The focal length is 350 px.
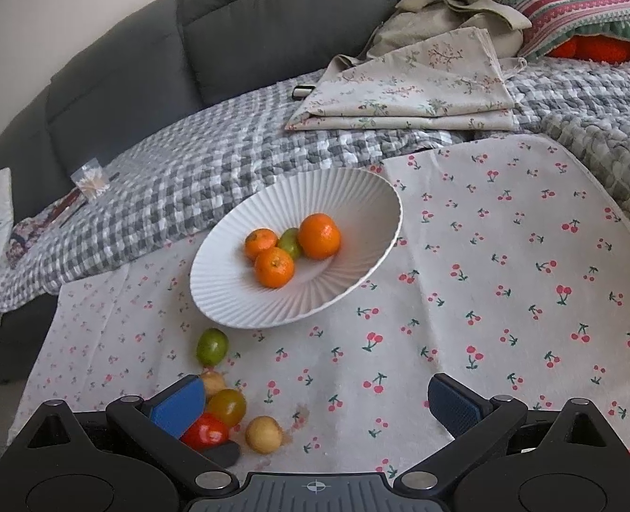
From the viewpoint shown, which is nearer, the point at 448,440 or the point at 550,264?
the point at 448,440

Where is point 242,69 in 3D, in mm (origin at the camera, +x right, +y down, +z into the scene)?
(-184, -483, 804)

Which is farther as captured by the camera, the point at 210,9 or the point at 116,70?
the point at 116,70

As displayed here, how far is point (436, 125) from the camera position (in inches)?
15.54

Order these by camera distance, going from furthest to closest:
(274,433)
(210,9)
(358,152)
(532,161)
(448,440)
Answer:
(210,9)
(358,152)
(532,161)
(274,433)
(448,440)

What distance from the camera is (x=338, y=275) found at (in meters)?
0.295

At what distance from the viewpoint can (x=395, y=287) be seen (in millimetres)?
291

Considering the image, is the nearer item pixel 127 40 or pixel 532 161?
pixel 532 161

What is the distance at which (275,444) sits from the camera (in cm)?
20.9

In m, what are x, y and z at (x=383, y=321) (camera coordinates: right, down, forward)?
(0.054, 0.051, 0.270)

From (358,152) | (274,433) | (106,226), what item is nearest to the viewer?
(274,433)

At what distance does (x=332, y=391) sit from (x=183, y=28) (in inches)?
40.27

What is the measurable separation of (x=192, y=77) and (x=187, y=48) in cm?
9.3

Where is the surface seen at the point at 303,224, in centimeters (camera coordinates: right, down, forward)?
(-1.1, -3.0, 33.2)

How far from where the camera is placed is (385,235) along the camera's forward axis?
0.946 ft

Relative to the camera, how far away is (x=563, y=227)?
9.70 inches

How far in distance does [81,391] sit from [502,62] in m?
0.734

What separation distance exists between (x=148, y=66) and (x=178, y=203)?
0.662 metres

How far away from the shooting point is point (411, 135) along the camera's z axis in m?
0.394

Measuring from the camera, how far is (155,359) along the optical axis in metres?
0.332

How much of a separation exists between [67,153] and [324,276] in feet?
3.729

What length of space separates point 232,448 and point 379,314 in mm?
154

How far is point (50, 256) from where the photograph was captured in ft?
1.821
